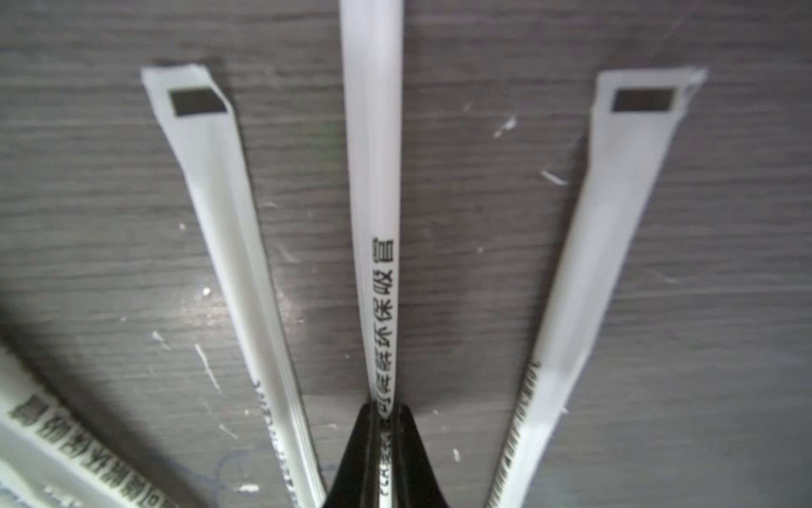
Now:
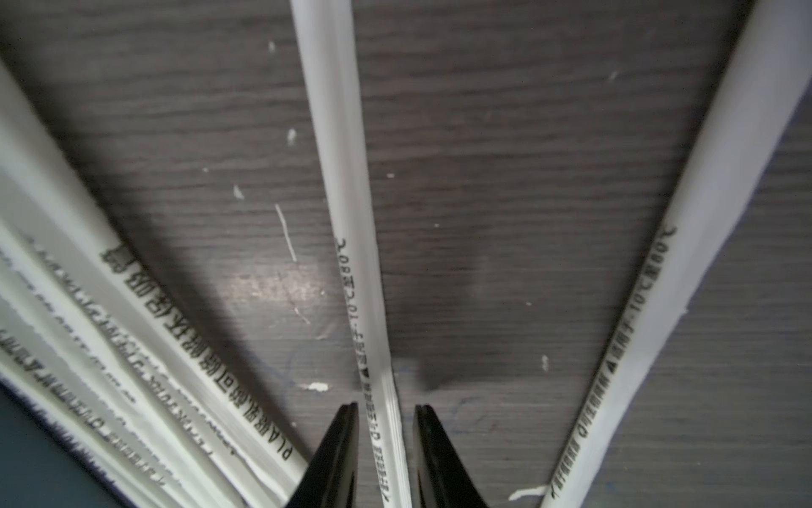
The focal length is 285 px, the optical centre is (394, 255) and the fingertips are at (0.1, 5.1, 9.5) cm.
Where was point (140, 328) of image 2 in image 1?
[55, 474]
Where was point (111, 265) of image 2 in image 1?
[21, 420]
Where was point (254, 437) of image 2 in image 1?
out of view
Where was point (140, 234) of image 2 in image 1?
[57, 371]
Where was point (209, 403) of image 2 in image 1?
out of view
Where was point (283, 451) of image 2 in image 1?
out of view
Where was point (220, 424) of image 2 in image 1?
out of view
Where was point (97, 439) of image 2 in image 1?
out of view
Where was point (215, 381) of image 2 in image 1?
[137, 503]
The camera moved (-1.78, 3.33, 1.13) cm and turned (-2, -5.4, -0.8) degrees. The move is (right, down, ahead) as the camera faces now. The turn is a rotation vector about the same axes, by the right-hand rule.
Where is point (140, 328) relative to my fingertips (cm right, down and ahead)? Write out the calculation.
In image 1: (55, 474)
Lens distortion: small, but non-square pixels can throw off triangulation
Depth ≈ 8.3 cm
Right of the camera = (x − centre x) × depth ÷ focal length = (140 − 394) × 8.3 ÷ 285 = -7.4 cm
Down from the camera = (y − centre y) × depth ÷ focal length = (328 − 255) × 8.3 ÷ 285 = 2.1 cm
Offset = (right, down, depth) − fingertips = (-7.4, 2.1, 8.3) − (0.1, 5.1, 9.5) = (-7.5, -3.0, -1.2) cm
Would closing now pinch that exact spot? no
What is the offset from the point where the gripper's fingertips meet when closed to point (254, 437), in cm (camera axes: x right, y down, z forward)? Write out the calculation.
In image 1: out of view, so can't triangulate
Depth ≈ 10.7 cm
Right of the camera ≈ -5.3 cm
Down from the camera ≈ 6.4 cm
Offset = (right, down, depth) − fingertips = (-5.3, 6.4, 10.7) − (0.1, 5.1, 9.5) = (-5.4, 1.3, 1.2) cm
Would closing now pinch that exact spot? no
